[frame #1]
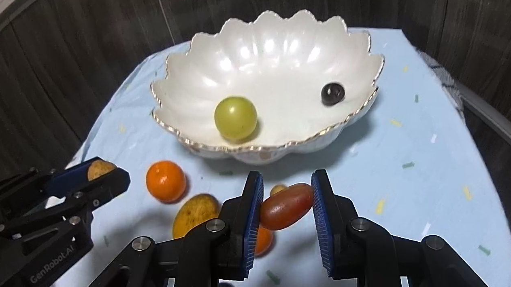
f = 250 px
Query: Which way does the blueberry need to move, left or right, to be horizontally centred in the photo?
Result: Left
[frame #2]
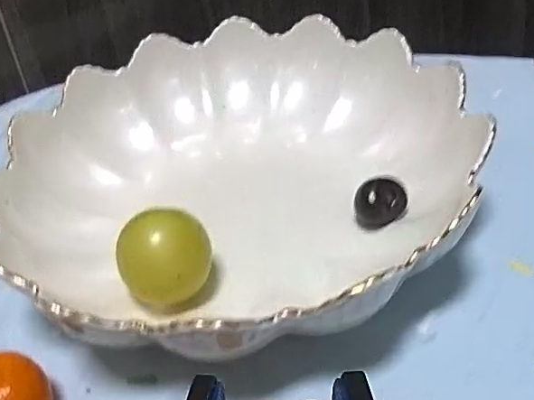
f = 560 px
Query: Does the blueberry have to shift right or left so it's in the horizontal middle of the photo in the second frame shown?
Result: Left
